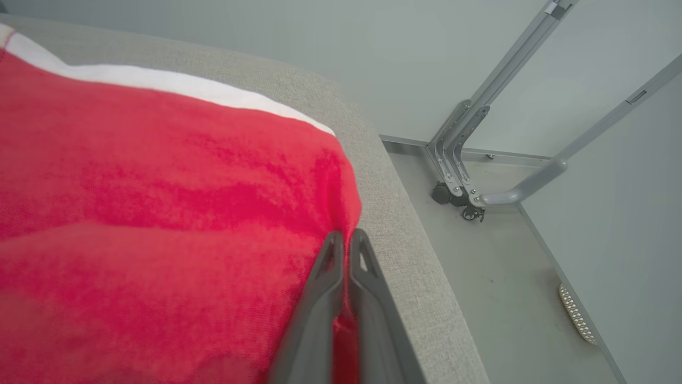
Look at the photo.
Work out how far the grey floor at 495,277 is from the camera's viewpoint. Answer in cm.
Approx. 67.4 centimetres
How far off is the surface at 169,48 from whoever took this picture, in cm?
Approx. 21.6 centimetres
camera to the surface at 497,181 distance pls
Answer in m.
Approx. 0.901 metres
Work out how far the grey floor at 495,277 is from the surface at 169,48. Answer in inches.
Approx. 30.4 inches
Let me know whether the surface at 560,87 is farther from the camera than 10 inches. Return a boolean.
True
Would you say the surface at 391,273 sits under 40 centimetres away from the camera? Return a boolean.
True
